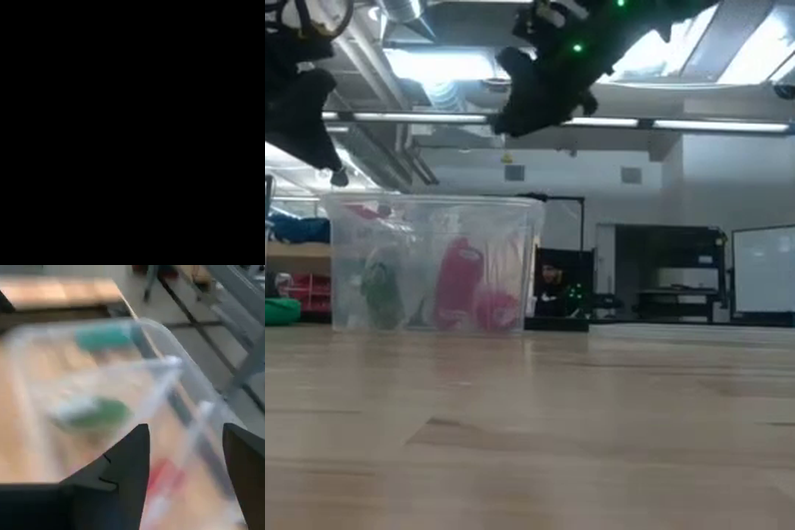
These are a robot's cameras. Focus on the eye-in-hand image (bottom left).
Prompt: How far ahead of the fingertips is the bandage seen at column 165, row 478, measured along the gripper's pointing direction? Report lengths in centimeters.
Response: I'd say 18.0 cm.

